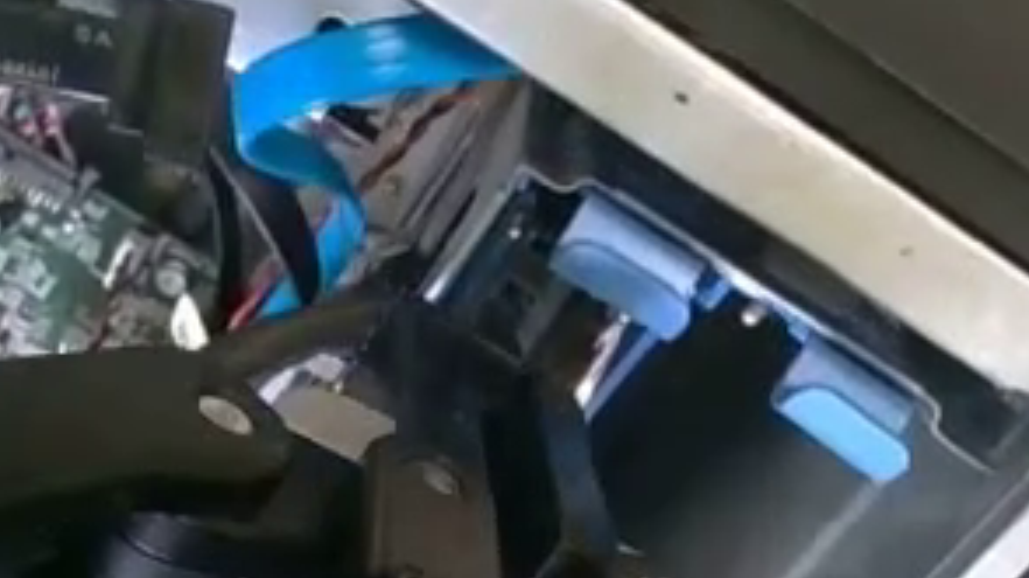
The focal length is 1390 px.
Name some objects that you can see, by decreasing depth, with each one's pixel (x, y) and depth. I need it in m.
1. black power cable: [225, 236]; 0.275 m
2. black power cable: [274, 211]; 0.203 m
3. blue plastic latch: [834, 397]; 0.156 m
4. blue plastic latch: [607, 253]; 0.154 m
5. blue flat cable: [369, 61]; 0.145 m

